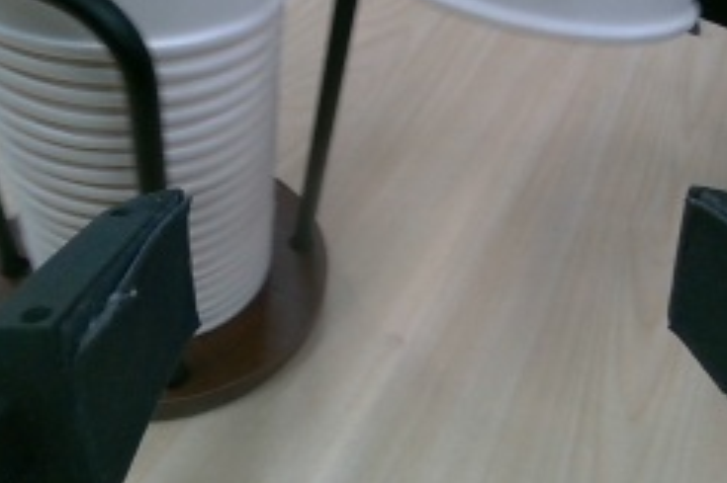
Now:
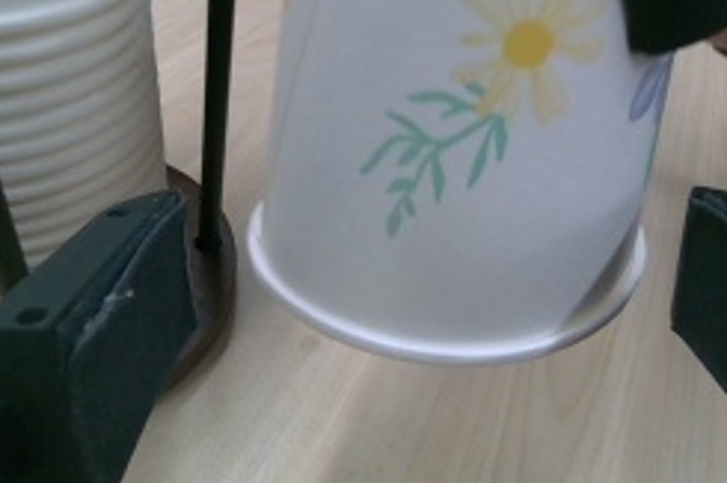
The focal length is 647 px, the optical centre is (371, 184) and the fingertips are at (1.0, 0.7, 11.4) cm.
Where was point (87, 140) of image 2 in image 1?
[228, 146]
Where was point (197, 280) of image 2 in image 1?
[290, 278]
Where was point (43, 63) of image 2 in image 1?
[204, 79]
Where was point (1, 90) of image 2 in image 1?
[172, 101]
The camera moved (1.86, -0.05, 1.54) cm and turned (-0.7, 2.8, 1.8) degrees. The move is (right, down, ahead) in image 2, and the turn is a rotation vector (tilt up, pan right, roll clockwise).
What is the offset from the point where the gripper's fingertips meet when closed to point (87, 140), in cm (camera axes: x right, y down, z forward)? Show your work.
Same point in image 1: (228, 146)
Lens distortion: small
Corrected for the turn = (228, 146) rotated by (0.7, -2.8, -1.8) degrees = (193, 143)
Parallax in x = 193 − 87 = 106 px
Pixels from centre = 193 − 371 = -178 px
Depth = (focal length × move right − pixels from centre × move ahead) ÷ parallax = (647 × 1.86 − (-178) × 1.54) ÷ 106 = (1203.42 − (-274.12)) ÷ 106 = 1477.54 ÷ 106 = 13.9 cm
Right of the camera = (x − centre x) × depth ÷ focal length = (87 − 371) × 13.9 ÷ 647 = -6.1 cm
Down from the camera = (y − centre y) × depth ÷ focal length = (140 − 184) × 13.9 ÷ 647 = -0.9 cm
Offset = (right, down, depth) − fingertips = (-6.1, -0.9, 13.9) − (1.0, 0.7, 11.4) = (-7.1, -1.6, 2.5) cm
Between the fingers? no
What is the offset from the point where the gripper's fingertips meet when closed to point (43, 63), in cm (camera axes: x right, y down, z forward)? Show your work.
Same point in image 1: (204, 79)
Lens distortion: small
Corrected for the turn = (204, 79) rotated by (0.7, -2.8, -1.8) degrees = (166, 75)
Parallax in x = 166 − 43 = 123 px
Pixels from centre = 166 − 371 = -205 px
Depth = (focal length × move right − pixels from centre × move ahead) ÷ parallax = (647 × 1.86 − (-205) × 1.54) ÷ 123 = (1203.42 − (-315.7)) ÷ 123 = 1519.12 ÷ 123 = 12.4 cm
Right of the camera = (x − centre x) × depth ÷ focal length = (43 − 371) × 12.4 ÷ 647 = -6.3 cm
Down from the camera = (y − centre y) × depth ÷ focal length = (63 − 184) × 12.4 ÷ 647 = -2.3 cm
Offset = (right, down, depth) − fingertips = (-6.3, -2.3, 12.4) − (1.0, 0.7, 11.4) = (-7.3, -3.0, 1.0) cm
Between the fingers? no
